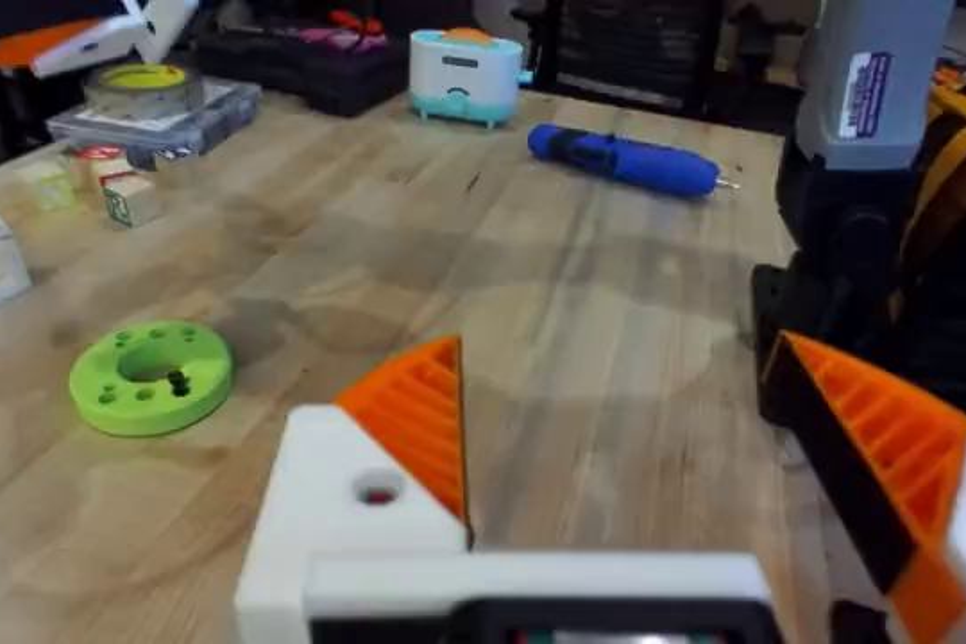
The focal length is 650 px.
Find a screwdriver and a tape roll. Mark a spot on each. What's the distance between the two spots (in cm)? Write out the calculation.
Screwdriver: pixel (671, 170), depth ≈ 66.9 cm
Tape roll: pixel (135, 92), depth ≈ 63.1 cm
Difference across the image ≈ 53.6 cm
Depth difference = 66.9 − 63.1 = 3.8 cm
Total distance = √(difference across the image² + depth difference²) = √(53.6² + 3.8²) = 53.7 cm
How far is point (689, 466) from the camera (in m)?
0.384
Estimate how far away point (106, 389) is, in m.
0.371
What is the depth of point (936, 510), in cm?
11.3
